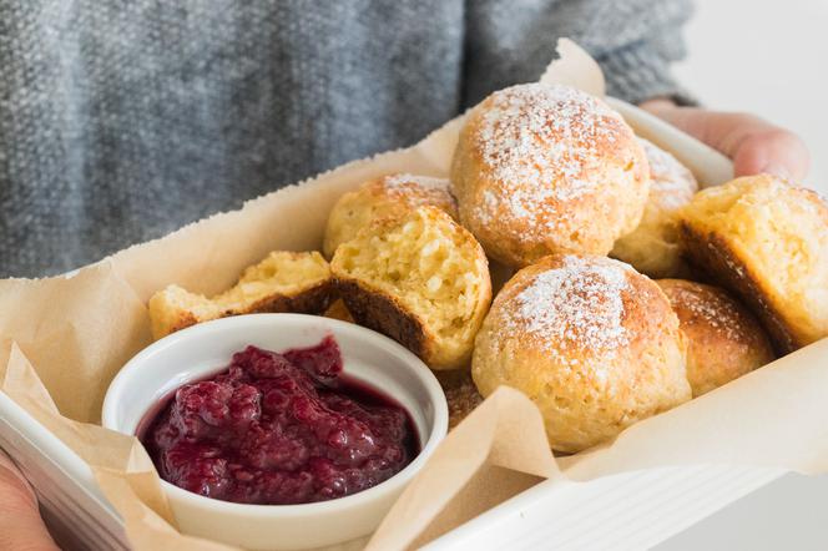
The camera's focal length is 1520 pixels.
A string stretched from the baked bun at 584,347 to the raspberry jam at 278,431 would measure 88 mm.
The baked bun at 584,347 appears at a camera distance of 422 mm.
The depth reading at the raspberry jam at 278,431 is 413 mm.
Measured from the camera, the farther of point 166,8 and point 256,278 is point 166,8.
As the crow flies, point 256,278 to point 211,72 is 153 mm.
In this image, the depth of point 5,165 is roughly 567 mm.
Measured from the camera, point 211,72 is 614 mm away.
